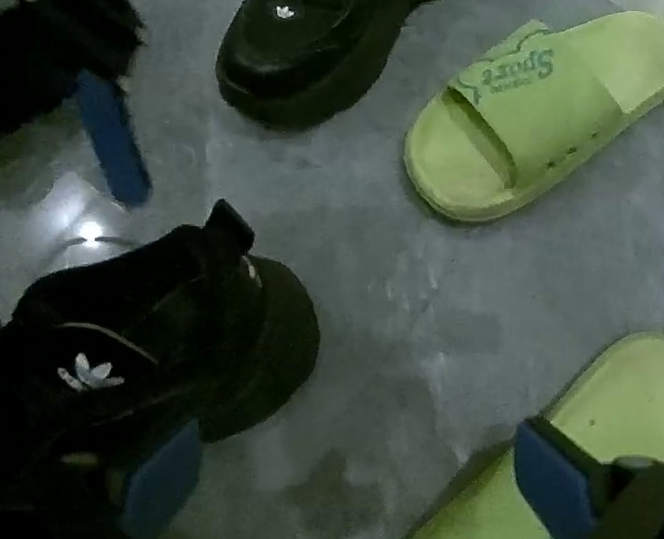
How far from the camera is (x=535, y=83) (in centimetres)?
39.4

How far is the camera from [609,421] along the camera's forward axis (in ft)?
1.165

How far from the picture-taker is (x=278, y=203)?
437 mm

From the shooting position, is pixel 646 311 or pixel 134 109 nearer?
pixel 646 311

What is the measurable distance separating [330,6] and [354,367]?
8.76 inches

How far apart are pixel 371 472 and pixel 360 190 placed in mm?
178

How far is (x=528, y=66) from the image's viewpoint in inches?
15.67

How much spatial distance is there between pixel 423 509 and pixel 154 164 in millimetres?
287

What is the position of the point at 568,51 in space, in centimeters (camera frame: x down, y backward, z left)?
(-14.1, -40.0, -15.0)

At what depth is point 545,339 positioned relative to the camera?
0.390 m

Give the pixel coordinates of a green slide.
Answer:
(595,436)

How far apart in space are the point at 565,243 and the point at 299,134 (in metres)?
0.190

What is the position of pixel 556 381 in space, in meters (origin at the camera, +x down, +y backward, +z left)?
(0.065, -0.381, -0.132)

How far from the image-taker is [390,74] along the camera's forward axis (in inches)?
18.28

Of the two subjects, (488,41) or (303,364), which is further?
(488,41)

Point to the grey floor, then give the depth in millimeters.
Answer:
(433, 292), 407 millimeters

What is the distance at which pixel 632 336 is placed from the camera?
375 millimetres

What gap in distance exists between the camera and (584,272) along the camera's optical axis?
402 mm
